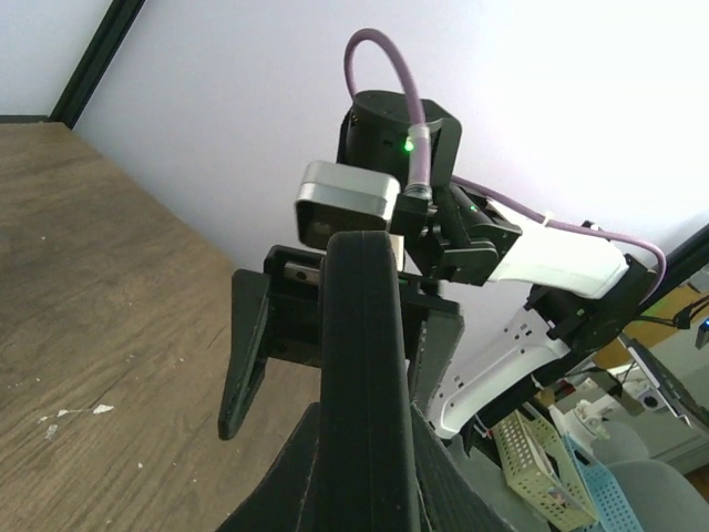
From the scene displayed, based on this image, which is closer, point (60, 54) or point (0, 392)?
point (0, 392)

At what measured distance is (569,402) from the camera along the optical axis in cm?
150.5

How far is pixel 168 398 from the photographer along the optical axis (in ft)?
1.64

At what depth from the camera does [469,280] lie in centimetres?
32.9

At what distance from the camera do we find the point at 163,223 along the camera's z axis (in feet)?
2.48

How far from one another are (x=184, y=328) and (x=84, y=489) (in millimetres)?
254

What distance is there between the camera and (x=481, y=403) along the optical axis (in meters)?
0.54

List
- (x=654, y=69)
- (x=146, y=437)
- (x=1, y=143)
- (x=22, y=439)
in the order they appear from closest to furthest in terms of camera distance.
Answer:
(x=22, y=439), (x=146, y=437), (x=1, y=143), (x=654, y=69)

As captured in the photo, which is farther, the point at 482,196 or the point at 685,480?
the point at 685,480

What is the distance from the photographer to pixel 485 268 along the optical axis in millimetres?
324

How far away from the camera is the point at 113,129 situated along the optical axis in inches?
32.38

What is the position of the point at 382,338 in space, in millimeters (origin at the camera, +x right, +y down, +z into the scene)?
(4, 11, 67)

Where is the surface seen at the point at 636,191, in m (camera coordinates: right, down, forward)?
(0.483, -0.137, 0.748)

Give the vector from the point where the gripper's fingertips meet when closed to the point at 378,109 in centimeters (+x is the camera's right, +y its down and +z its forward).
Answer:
(1.1, -13.1, 16.5)

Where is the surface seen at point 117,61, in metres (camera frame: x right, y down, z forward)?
(-0.439, -0.379, 0.782)

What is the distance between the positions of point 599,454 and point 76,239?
1.60 metres

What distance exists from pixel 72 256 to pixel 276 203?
1.208ft

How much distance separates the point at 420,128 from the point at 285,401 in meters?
0.50

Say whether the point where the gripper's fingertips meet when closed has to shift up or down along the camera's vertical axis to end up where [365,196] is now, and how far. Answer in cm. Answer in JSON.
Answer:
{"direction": "up", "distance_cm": 6.6}

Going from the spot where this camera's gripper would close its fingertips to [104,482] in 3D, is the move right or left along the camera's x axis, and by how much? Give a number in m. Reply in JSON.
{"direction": "left", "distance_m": 0.230}

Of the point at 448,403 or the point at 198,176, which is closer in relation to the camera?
the point at 448,403

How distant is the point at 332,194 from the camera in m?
0.19

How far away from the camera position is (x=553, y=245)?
38.4 cm

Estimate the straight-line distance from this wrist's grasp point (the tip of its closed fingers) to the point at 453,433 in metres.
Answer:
0.50

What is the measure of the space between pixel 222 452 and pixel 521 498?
2.339 ft

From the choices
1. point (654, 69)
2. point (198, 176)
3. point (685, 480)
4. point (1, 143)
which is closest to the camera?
point (1, 143)
